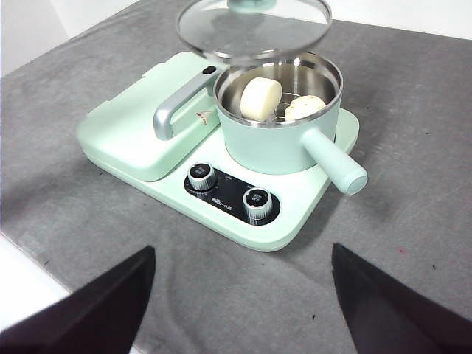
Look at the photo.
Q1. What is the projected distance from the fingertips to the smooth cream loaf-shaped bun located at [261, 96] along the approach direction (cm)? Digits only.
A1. 32.9

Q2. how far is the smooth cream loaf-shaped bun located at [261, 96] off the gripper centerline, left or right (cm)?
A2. right by 2.5

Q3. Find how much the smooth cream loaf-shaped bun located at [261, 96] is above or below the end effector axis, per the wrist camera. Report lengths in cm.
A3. up by 1.3

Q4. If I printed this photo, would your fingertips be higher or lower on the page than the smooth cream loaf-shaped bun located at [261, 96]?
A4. lower

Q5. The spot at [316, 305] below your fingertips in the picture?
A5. yes

